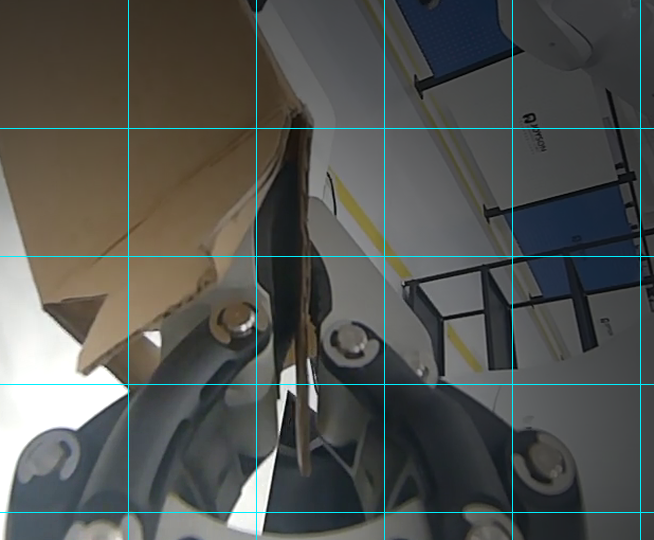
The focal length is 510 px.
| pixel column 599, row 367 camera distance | 497 millimeters. |
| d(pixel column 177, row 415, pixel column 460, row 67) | 3620 millimeters. |
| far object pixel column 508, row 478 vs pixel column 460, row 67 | Pixel column 460, row 67. |
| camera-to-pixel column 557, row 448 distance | 77 millimeters. |
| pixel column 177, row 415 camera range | 77 millimeters. |
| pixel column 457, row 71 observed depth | 3299 millimeters. |
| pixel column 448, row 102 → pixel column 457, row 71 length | 280 millimeters. |
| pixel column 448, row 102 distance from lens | 3547 millimeters. |
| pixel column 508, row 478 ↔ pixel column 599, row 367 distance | 487 millimeters. |
